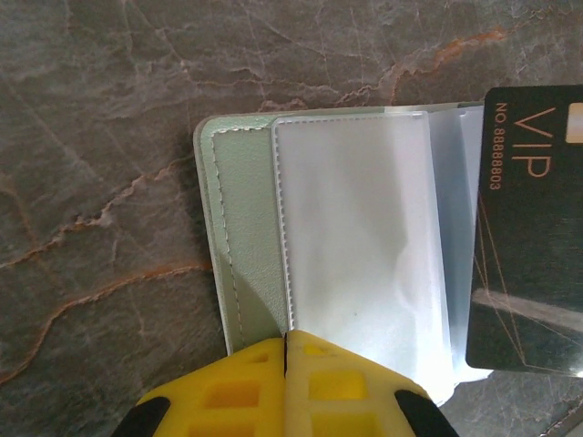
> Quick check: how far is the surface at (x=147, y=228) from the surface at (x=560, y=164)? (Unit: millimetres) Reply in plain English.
From the surface at (x=147, y=228) to the surface at (x=560, y=164) it is 112 millimetres.
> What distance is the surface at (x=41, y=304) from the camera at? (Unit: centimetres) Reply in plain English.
Relative to the camera, the surface at (x=41, y=304) sits at a depth of 6.9 centimetres.
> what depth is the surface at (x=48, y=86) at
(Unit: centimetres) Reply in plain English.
The surface at (x=48, y=86) appears at a camera distance of 6.9 centimetres.
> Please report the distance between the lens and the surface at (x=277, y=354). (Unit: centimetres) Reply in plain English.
The surface at (x=277, y=354) lies at roughly 7.8 centimetres from the camera.
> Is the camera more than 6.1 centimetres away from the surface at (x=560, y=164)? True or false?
True
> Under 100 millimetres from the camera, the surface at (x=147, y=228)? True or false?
True
